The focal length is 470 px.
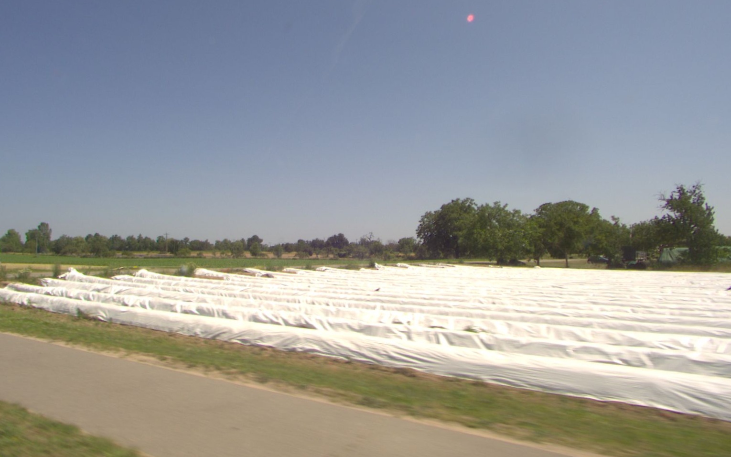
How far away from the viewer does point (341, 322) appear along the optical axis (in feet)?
38.4

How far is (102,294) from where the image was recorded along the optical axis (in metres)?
17.0

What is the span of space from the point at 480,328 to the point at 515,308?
171 inches

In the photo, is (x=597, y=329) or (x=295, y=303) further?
(x=295, y=303)

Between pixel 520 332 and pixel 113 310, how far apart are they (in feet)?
37.5

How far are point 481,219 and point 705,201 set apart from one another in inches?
944

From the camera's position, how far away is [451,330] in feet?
34.9

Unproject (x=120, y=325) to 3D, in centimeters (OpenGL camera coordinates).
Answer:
(-685, -260, -1259)

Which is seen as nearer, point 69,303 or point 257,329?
point 257,329

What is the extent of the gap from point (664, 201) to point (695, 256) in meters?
6.97

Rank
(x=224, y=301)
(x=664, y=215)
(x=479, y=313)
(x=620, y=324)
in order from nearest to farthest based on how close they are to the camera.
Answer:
(x=620, y=324) → (x=479, y=313) → (x=224, y=301) → (x=664, y=215)

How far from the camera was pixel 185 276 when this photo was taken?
27103mm

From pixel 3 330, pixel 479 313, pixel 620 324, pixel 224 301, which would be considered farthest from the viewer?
pixel 224 301

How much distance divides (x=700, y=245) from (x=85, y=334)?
61734mm

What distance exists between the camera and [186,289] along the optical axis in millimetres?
20831

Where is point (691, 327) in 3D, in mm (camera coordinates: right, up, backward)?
(8888, -2619, -13530)

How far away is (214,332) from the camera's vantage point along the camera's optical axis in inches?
439

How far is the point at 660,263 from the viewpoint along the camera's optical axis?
62.6m

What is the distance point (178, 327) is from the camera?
1173cm

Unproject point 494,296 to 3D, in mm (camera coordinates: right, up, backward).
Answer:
(5424, -2767, -20355)

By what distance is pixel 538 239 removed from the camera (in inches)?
2415

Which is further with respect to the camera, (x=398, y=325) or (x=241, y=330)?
(x=398, y=325)

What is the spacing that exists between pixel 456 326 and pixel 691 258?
54348mm
